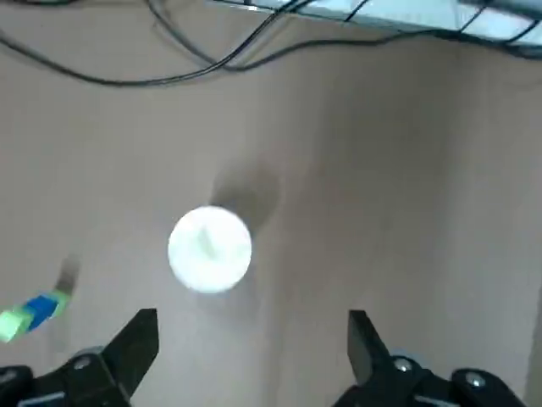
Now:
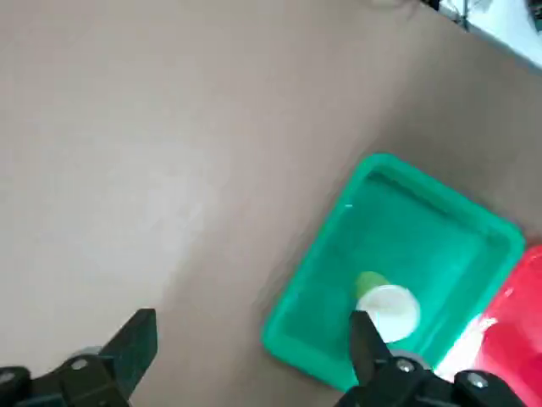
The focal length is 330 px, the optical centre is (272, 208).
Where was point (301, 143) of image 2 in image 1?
[505, 280]
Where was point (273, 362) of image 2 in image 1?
out of view
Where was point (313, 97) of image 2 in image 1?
[500, 223]
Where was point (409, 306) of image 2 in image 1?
out of view
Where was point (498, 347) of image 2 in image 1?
out of view
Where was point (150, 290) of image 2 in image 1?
out of view
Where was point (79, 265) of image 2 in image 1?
out of view
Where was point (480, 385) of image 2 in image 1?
on the gripper
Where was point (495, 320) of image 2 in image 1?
out of view
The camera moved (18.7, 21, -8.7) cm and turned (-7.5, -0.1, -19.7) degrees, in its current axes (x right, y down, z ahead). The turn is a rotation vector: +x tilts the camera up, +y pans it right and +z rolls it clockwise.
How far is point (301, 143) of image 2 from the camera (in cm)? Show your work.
In image 1: (505, 280)
Lens distortion: small
With the camera's turn undone = (505, 280) rotated by (7.5, 0.1, 19.7) degrees = (468, 308)
Disparity in x = 468 - 301 = 167 px
Pixels from centre = 468 - 272 = 196 px
Depth = (focal length * move right - pixels from centre * move ahead) / disparity = (330 * 18.7 - 196 * (-8.7)) / 167 = (6171 - (-1705.2)) / 167 = 7876.2 / 167 = 47.2 cm
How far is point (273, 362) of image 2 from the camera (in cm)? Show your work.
In image 1: out of view, so can't triangulate
Depth by eye: about 48.4 cm
